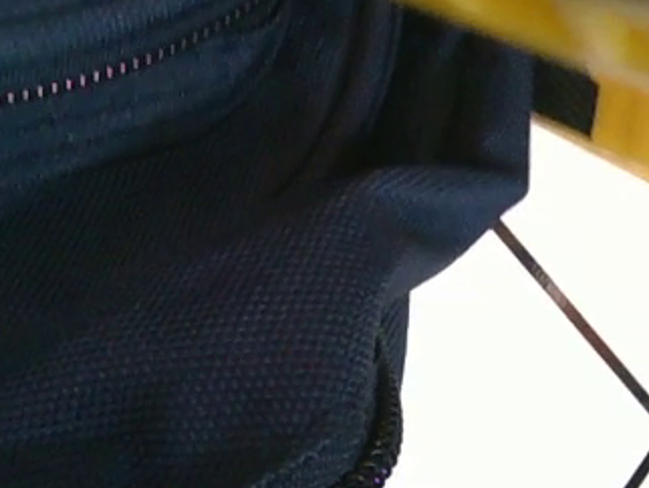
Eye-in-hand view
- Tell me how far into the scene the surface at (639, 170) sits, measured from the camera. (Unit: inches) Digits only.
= 4.5
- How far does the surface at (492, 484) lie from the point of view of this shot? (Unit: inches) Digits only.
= 7.8
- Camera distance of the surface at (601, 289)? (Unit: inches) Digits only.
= 8.5
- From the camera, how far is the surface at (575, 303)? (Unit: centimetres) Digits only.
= 21.2
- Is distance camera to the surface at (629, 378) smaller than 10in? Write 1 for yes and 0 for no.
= 1
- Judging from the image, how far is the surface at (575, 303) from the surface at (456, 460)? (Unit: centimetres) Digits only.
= 5.4
